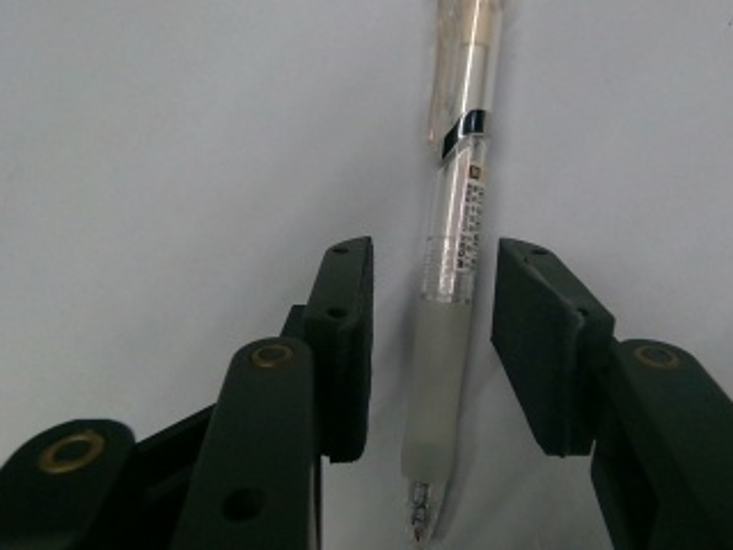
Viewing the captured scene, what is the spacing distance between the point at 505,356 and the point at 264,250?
0.214 feet

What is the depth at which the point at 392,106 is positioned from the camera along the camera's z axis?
12.3 centimetres

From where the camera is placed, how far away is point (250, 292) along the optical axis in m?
0.128

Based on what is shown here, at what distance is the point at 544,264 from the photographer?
85mm

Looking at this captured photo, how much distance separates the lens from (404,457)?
0.110 metres

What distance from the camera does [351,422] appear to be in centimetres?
7.8

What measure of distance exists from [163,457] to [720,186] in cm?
11.8

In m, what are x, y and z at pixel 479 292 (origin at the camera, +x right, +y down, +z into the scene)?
(0.027, 0.004, 0.115)

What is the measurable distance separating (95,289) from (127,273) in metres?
0.011

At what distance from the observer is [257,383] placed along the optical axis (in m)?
0.068

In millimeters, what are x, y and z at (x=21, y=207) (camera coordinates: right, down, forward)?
(-99, -19, 149)

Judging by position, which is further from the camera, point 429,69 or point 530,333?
point 429,69

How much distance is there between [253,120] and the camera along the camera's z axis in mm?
132

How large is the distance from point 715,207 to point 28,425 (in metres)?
0.182

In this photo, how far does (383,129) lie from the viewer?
4.84 inches

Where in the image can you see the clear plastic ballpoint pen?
(452,264)

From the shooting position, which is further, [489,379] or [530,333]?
[489,379]

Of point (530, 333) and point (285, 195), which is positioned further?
point (285, 195)
